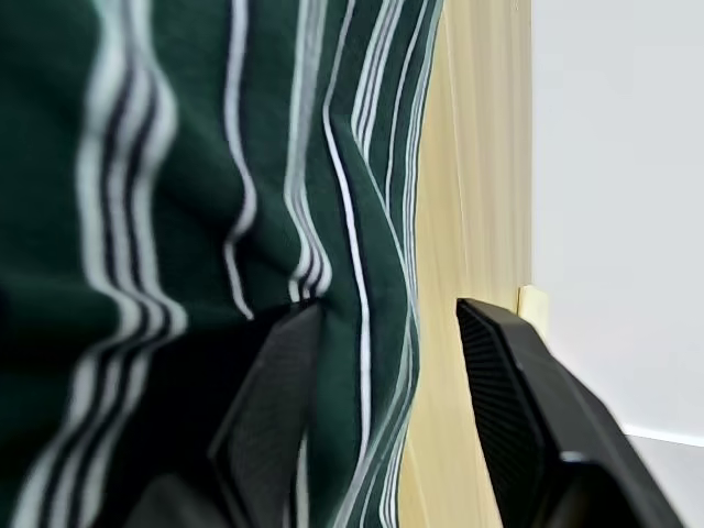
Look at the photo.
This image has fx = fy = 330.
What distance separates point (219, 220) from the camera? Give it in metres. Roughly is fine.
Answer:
about 0.07 metres
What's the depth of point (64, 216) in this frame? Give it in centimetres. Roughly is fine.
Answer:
about 6 centimetres
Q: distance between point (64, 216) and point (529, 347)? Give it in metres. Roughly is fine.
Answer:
about 0.09 metres
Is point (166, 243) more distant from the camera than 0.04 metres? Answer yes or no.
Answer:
yes
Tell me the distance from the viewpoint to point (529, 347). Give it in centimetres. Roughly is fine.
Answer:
about 7 centimetres
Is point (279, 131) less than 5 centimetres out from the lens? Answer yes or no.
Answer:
no
